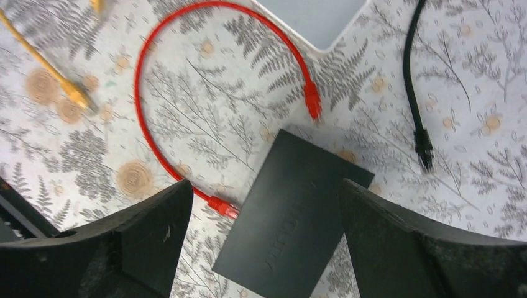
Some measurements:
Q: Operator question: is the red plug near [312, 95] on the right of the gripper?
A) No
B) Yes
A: B
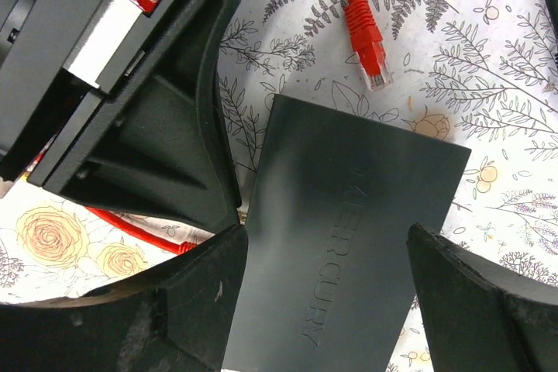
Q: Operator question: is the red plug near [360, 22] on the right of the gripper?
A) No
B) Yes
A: B
